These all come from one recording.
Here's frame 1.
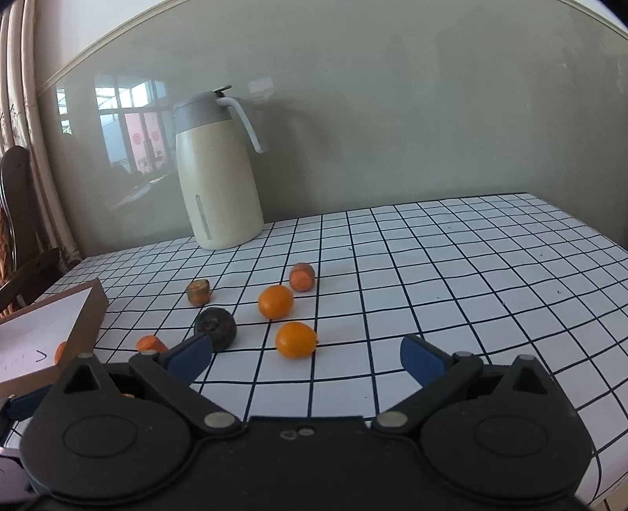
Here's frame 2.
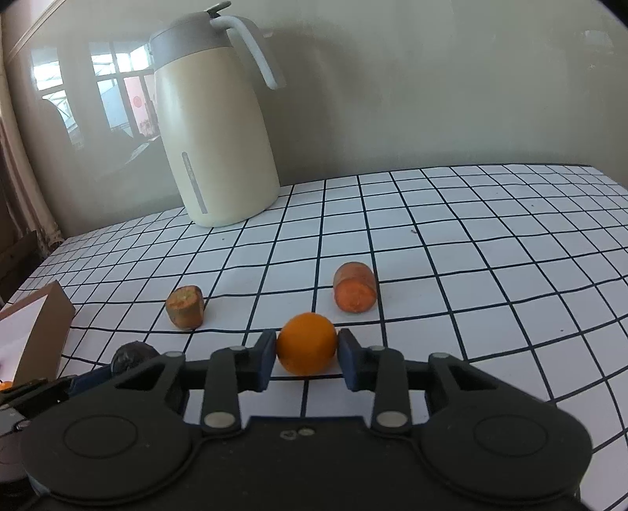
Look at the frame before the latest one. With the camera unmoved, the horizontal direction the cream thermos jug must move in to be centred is right.
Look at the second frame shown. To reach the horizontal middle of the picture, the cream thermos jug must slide right.
